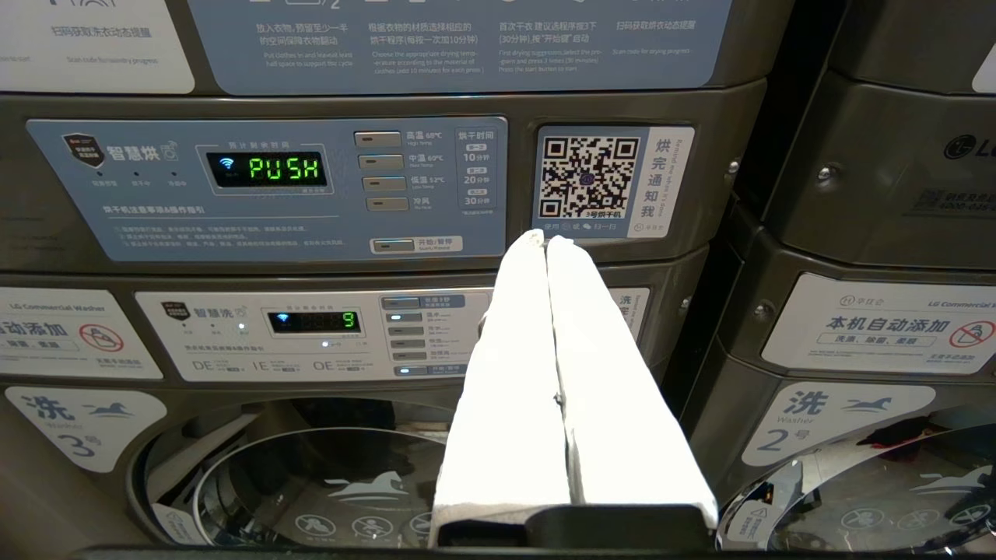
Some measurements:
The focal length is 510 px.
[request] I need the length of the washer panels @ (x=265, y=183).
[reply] 28.9cm
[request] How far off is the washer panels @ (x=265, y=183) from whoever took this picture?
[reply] 32.6cm
